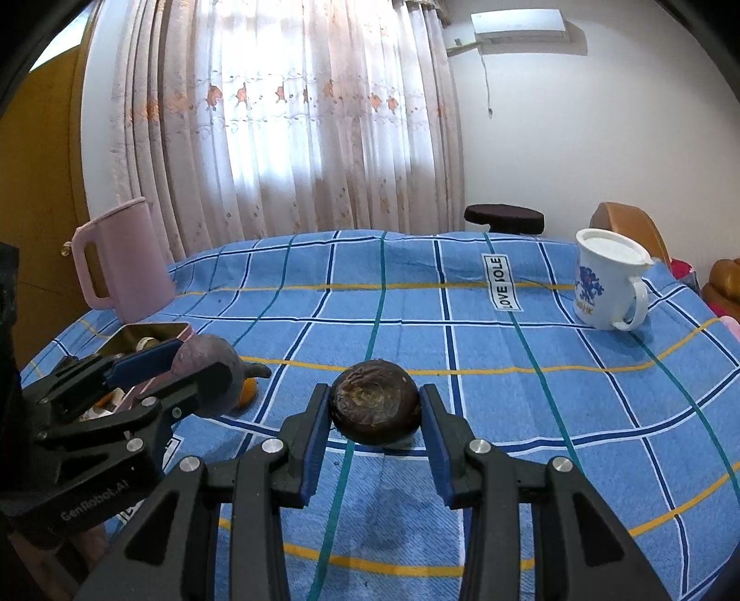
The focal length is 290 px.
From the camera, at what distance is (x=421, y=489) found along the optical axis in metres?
0.144

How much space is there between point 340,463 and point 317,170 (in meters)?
1.437

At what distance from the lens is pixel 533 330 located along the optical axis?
0.268 metres

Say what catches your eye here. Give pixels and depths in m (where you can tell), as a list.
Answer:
- pink jug (123, 263)
- dark brown wrinkled fruit (376, 402): 0.108 m
- stool (503, 217): 1.696 m
- white mug (606, 282): 0.223 m

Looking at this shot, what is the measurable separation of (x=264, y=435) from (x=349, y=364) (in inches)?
3.92

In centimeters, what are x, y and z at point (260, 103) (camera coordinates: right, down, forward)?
(-51.6, -98.2, 94.7)

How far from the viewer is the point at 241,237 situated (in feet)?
3.549

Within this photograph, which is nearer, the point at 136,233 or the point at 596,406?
the point at 596,406

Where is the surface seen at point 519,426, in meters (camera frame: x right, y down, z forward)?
(0.102, 0.075, 0.169)

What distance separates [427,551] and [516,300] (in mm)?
299

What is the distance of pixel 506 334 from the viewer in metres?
0.268

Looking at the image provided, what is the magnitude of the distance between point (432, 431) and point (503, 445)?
0.103 metres

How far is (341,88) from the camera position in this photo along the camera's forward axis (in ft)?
3.647

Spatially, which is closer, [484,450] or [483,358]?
[484,450]

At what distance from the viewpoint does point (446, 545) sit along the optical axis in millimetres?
109

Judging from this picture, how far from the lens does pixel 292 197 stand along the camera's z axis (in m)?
1.215

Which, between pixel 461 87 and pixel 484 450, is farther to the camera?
pixel 461 87

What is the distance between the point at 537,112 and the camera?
5.009 ft
